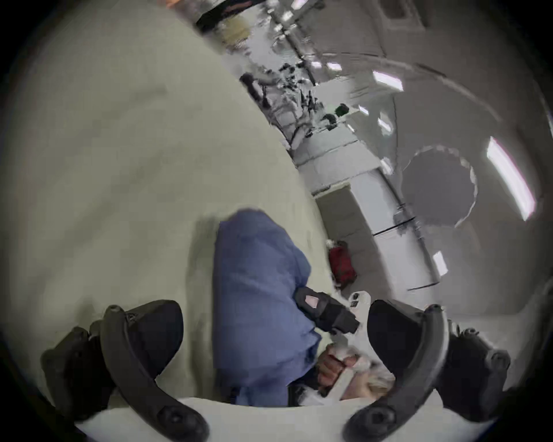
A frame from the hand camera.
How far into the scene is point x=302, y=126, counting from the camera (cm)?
237.7 centimetres
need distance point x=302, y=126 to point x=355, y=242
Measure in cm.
213.5 centimetres
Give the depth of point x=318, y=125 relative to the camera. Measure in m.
2.242 metres
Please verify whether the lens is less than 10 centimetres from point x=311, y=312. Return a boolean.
false
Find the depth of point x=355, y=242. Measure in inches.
44.2 inches
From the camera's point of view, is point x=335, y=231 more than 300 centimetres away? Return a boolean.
false
